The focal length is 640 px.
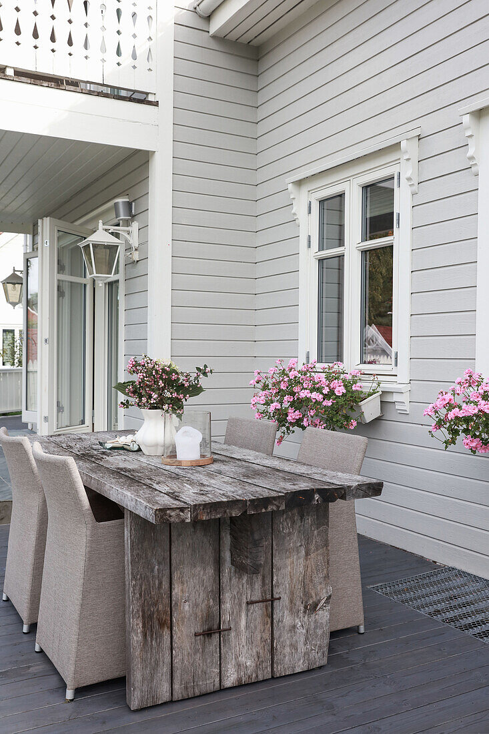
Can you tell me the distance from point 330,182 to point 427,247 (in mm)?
1068

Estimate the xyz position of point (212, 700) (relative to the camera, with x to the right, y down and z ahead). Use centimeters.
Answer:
(-11, 115, 219)

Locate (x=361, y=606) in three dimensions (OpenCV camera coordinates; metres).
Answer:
(0.49, 1.00, 2.68)

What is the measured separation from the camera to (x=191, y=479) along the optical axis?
234 cm

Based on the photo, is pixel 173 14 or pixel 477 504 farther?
pixel 173 14

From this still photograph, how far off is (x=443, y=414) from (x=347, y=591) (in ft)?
3.73

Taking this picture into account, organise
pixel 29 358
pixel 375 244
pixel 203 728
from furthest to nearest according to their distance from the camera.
pixel 29 358 > pixel 375 244 > pixel 203 728

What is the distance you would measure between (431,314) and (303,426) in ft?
3.40

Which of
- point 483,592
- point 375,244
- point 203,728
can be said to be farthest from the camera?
point 375,244

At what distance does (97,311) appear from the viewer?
20.8ft

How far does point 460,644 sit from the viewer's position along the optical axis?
2.60m

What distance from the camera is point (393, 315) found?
384cm

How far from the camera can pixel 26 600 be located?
2686 millimetres

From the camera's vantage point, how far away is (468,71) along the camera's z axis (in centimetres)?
333

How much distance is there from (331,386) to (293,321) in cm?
109

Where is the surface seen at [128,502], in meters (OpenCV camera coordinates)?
(-0.37, 0.44, 2.05)

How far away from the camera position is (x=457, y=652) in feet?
8.29

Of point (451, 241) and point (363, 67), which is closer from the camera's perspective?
point (451, 241)

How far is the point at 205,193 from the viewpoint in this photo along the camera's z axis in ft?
16.4

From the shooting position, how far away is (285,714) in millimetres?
2092

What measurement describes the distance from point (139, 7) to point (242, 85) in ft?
3.18

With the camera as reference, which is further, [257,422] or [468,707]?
[257,422]

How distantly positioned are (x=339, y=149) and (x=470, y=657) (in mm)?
3168
